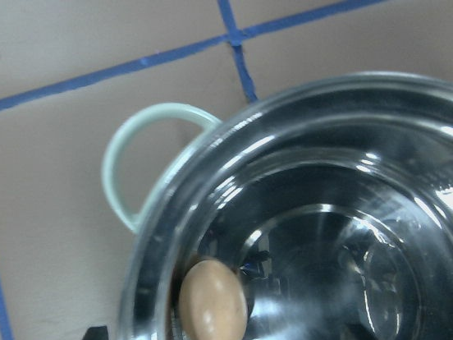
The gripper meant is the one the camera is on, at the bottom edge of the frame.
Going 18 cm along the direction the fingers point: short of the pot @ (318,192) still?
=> No.
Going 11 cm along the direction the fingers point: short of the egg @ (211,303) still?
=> No.
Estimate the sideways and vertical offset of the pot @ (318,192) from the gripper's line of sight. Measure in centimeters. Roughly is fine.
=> I'd say 8 cm to the right and 5 cm up.
